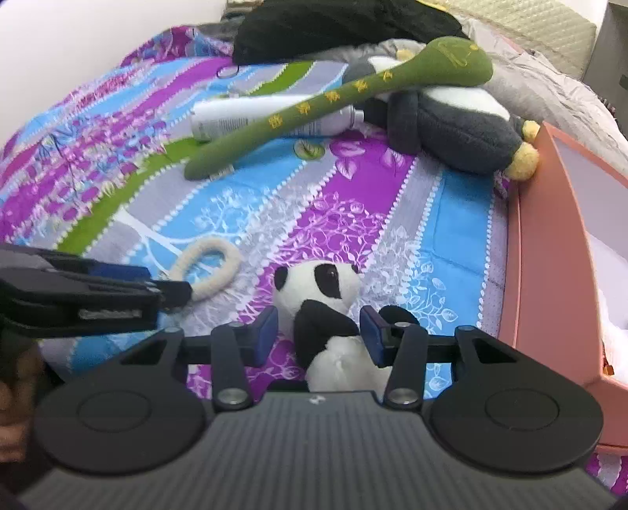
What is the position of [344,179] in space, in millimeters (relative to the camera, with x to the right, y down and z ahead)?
(28, -71, 326)

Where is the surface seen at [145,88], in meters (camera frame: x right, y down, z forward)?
(-0.376, -0.335, 0.484)

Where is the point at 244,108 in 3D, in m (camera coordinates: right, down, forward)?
(-0.096, -0.173, 0.340)

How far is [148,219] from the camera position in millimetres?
260

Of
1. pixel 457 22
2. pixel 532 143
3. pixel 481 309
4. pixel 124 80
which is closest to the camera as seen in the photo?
pixel 481 309

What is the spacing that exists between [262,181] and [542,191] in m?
0.303

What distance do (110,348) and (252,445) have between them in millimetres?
214

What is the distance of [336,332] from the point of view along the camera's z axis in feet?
0.437

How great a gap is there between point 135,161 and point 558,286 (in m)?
0.456

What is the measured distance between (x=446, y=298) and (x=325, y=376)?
6.33 inches

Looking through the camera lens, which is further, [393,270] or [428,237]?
[428,237]

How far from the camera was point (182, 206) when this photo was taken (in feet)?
0.920

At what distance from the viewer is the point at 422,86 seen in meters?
0.323

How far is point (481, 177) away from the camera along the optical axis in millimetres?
344

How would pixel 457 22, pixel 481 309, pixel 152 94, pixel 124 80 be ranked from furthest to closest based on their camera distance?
pixel 457 22, pixel 124 80, pixel 152 94, pixel 481 309

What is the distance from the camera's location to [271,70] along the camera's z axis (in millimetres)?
509

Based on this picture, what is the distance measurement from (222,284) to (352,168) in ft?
0.671

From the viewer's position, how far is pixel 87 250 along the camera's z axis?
0.759 feet

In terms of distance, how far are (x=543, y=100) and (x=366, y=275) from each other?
1.881ft

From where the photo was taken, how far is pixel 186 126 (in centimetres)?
38.1

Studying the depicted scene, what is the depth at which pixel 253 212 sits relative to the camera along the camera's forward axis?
11.24 inches

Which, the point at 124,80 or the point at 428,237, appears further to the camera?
the point at 124,80

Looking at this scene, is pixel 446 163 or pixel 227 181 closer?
pixel 227 181
